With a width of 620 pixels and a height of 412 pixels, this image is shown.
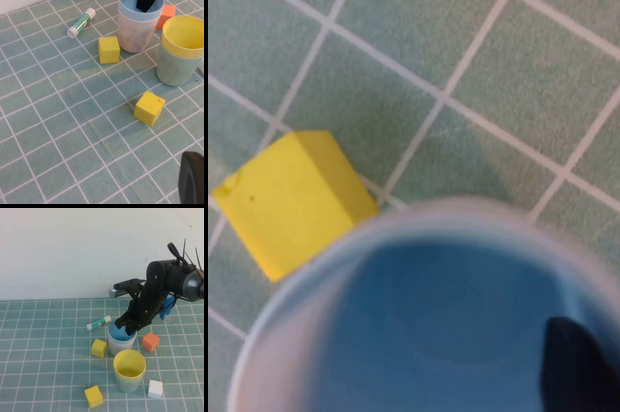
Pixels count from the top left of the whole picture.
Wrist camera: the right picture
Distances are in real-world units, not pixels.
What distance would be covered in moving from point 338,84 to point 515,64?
72mm

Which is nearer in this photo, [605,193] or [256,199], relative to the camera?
[256,199]

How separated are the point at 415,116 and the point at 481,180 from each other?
0.124 ft

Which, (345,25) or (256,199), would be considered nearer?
(256,199)

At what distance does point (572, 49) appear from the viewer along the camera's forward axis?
20.2 centimetres

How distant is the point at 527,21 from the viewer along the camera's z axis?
0.664ft

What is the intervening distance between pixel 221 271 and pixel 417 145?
0.349 feet

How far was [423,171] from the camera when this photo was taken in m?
0.215

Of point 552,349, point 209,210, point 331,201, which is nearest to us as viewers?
point 552,349

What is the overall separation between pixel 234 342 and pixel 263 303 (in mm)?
24

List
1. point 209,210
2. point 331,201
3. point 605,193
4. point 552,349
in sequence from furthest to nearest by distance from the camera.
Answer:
point 209,210 → point 605,193 → point 331,201 → point 552,349

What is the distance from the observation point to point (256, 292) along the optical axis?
0.230m

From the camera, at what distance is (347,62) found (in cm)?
21.4

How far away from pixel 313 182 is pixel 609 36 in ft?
0.402

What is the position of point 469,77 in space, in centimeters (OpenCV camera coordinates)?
(2.2, -5.1, 20.8)

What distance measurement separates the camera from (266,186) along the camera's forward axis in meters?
0.179

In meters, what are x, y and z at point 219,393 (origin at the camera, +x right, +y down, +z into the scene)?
(-0.090, 0.087, 0.238)

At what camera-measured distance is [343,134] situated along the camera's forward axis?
21.7 cm

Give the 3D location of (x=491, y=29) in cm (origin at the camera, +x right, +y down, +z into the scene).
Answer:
(3.0, -6.9, 20.4)

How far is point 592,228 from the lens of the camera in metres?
0.208

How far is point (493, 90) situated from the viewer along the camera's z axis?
0.680ft

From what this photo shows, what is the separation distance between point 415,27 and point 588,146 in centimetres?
8.2

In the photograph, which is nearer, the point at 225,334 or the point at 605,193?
the point at 605,193
